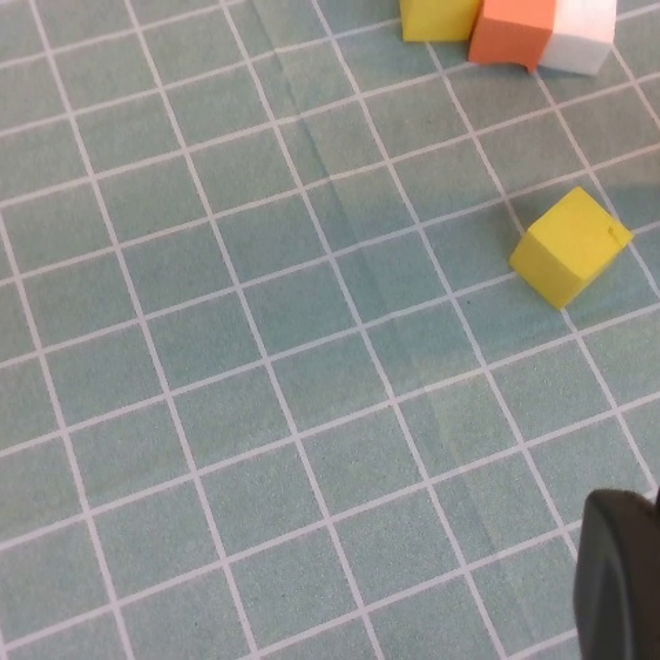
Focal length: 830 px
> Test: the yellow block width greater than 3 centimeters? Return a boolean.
true
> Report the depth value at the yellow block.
approximately 37.6 centimeters
